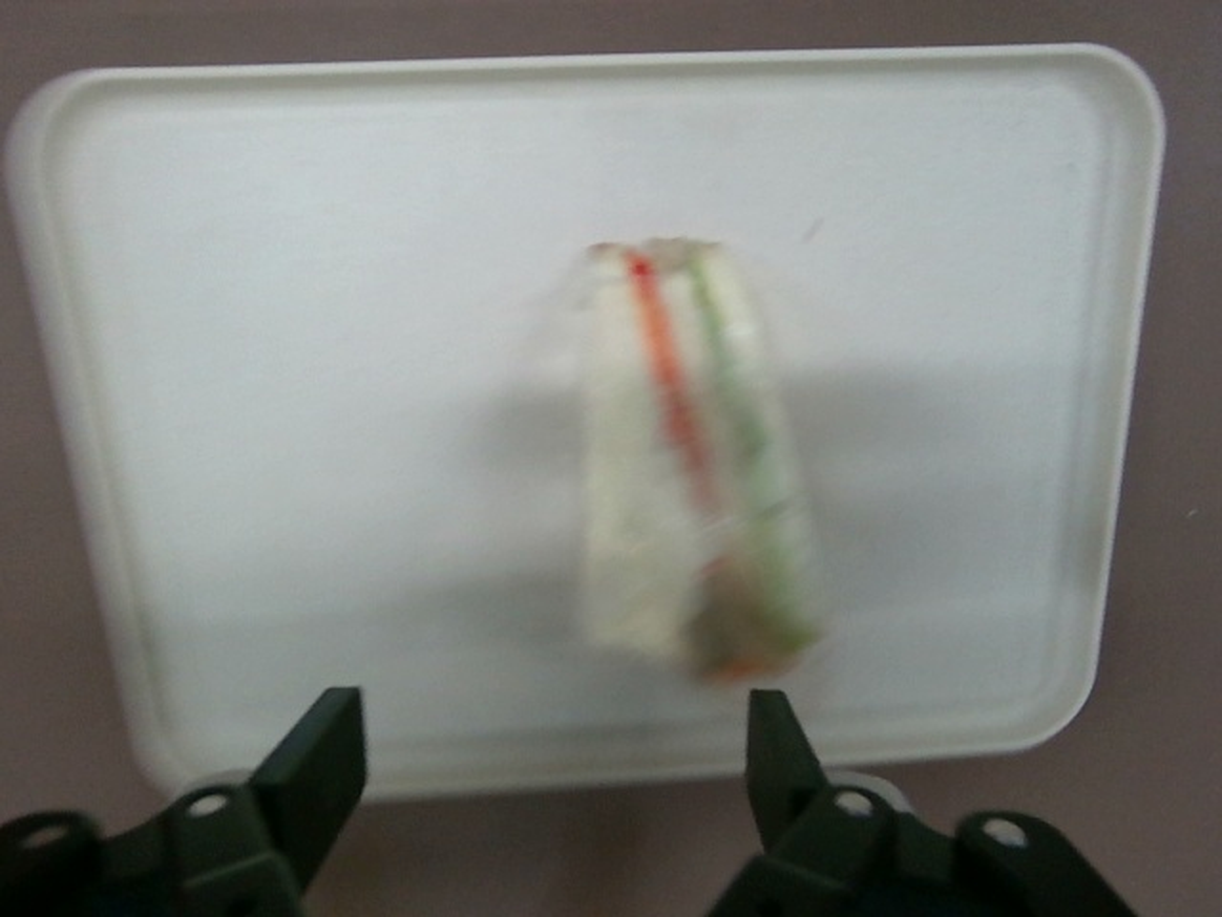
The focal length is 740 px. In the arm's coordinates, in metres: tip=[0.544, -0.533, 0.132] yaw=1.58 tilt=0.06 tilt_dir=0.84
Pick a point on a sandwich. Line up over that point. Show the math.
Sandwich: pixel (697, 470)
Where the gripper would land: (567, 540)
Error right in the picture ~ 0.049 m
Error up in the picture ~ 0.027 m
Picture right, in the arm's axes = (cos(yaw), sin(yaw)) = (cos(1.58), sin(1.58)) = (-0.009, 1.000)
Picture up, in the arm's axes = (-sin(yaw), cos(yaw)) = (-1.000, -0.009)
Move = error right * picture right + error up * picture up = 0.049 * (-0.009, 1.000) + 0.027 * (-1.000, -0.009) = (-0.027, 0.049) m
Target = tip + move = (0.544, -0.533) + (-0.027, 0.049) = (0.517, -0.484) m
Length of the move = sqrt((-0.027)**2 + 0.049**2) = 0.056 m
Already lined up (within 0.02 m)? 0.056 >= 0.02, so no
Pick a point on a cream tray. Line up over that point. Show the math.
Cream tray: pixel (287, 381)
Where the gripper would land: (567, 540)
Error right in the picture ~ -0.097 m
Error up in the picture ~ 0.062 m
Picture right, in the arm's axes = (cos(yaw), sin(yaw)) = (cos(1.58), sin(1.58)) = (-0.009, 1.000)
Picture up, in the arm's axes = (-sin(yaw), cos(yaw)) = (-1.000, -0.009)
Move = error right * picture right + error up * picture up = -0.097 * (-0.009, 1.000) + 0.062 * (-1.000, -0.009) = (-0.061, -0.098) m
Target = tip + move = (0.544, -0.533) + (-0.061, -0.098) = (0.483, -0.631) m
Length of the move = sqrt((-0.061)**2 + (-0.098)**2) = 0.115 m
Already lined up (within 0.02 m)? 0.115 >= 0.02, so no
